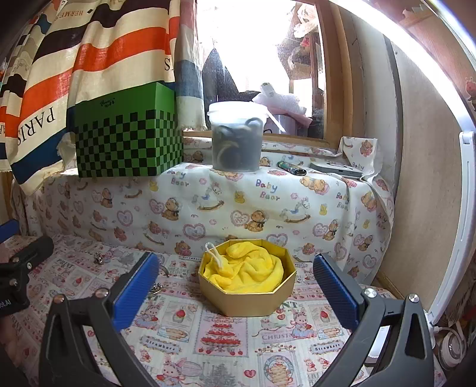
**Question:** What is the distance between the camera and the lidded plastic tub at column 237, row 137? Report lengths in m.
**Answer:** 0.252

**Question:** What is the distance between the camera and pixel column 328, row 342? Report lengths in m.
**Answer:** 0.134

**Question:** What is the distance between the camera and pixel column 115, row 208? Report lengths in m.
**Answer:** 0.274

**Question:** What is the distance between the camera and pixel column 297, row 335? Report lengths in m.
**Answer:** 0.148

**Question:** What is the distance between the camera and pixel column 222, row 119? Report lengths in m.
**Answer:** 0.245

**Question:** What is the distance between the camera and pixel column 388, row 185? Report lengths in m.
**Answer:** 0.255

